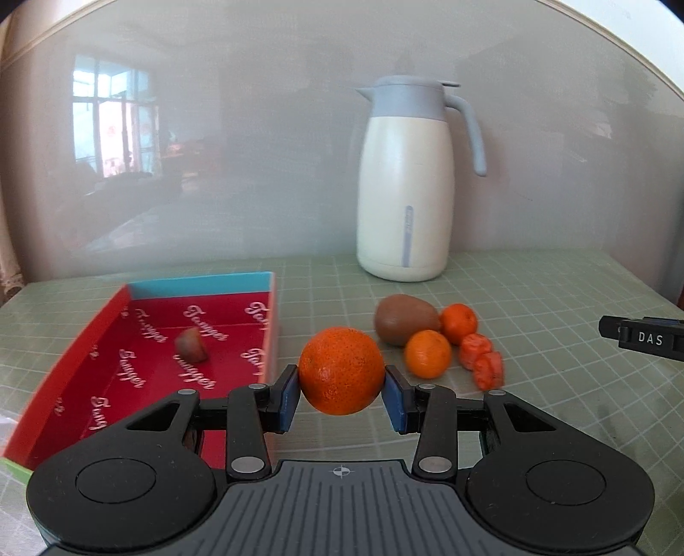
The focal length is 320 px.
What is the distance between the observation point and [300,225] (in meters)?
0.497

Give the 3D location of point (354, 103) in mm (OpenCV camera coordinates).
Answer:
(19, -288, 417)

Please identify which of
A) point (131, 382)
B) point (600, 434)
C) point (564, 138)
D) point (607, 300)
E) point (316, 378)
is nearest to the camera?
point (316, 378)

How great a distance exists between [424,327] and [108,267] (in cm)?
56.5

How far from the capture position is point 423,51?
0.380 m

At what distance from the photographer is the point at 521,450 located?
2.37 inches

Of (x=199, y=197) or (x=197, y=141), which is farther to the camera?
(x=199, y=197)

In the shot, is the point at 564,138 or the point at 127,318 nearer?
the point at 127,318

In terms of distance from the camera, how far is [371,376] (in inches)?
4.85

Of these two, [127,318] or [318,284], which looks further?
[318,284]

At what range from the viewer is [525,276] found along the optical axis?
16.77 inches

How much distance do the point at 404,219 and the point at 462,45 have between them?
33.9 cm

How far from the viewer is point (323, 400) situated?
4.74 inches

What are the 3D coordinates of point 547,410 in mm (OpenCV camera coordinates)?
(164, 92, 205)

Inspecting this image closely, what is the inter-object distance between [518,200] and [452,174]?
0.731ft

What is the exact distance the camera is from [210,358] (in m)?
0.269

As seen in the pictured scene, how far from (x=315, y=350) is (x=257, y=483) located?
0.245 feet

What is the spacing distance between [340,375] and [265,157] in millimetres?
420

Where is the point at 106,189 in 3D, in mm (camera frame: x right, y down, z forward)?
(-413, -186, 426)

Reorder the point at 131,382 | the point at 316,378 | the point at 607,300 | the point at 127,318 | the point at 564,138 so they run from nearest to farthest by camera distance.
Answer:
the point at 316,378 < the point at 131,382 < the point at 127,318 < the point at 607,300 < the point at 564,138

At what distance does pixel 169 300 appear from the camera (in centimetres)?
29.8

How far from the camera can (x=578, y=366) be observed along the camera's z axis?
0.806 feet

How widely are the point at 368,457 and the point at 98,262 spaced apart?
1.937 feet
